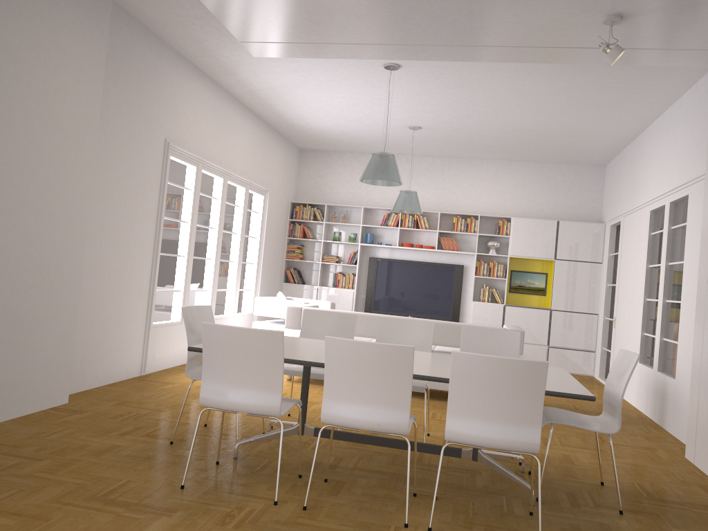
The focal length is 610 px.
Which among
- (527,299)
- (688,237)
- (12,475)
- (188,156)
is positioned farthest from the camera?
(527,299)

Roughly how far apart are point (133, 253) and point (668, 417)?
18.4 feet

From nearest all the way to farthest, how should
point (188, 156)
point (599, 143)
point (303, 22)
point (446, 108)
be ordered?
1. point (303, 22)
2. point (188, 156)
3. point (446, 108)
4. point (599, 143)

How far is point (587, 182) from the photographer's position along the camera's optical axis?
34.1 ft

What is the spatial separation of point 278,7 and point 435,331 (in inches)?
142

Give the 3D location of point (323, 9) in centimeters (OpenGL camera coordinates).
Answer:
(-24, 192, -483)

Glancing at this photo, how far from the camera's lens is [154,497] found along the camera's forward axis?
3217 mm

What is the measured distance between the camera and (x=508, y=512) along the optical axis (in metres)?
3.48

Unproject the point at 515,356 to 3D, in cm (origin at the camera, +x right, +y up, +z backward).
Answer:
(130, -84, -494)

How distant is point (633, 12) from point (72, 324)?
16.1 feet

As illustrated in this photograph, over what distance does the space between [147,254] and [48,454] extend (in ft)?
9.64

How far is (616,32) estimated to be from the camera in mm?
4753

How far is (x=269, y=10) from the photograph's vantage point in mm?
4939

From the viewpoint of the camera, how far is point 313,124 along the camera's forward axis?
368 inches

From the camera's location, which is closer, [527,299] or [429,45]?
[429,45]

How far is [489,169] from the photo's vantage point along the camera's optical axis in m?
10.7

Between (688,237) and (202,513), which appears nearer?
(202,513)

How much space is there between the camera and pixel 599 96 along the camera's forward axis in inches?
269

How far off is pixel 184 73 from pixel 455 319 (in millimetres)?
6054

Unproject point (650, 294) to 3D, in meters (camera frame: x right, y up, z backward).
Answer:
(3.52, -0.50, -7.29)

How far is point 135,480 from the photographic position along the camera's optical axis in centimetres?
344

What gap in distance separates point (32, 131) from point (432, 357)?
329cm

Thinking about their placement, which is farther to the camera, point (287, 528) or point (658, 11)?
point (658, 11)
